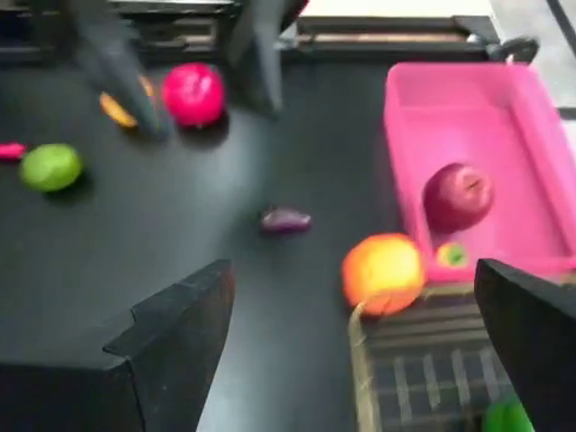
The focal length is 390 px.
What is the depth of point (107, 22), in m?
0.19
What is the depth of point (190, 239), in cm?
40.7
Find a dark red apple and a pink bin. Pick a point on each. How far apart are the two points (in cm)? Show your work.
Dark red apple: at (459, 191), depth: about 37.1 cm
Pink bin: at (472, 114), depth: about 51.7 cm
Gap in the image plane: about 12.9 cm
Depth gap = 51.7 - 37.1 = 14.6 cm
Distance = sqrt(gap in the image plane^2 + depth gap^2) = sqrt(12.9^2 + 14.6^2) = 19.5 cm
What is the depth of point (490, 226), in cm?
43.9
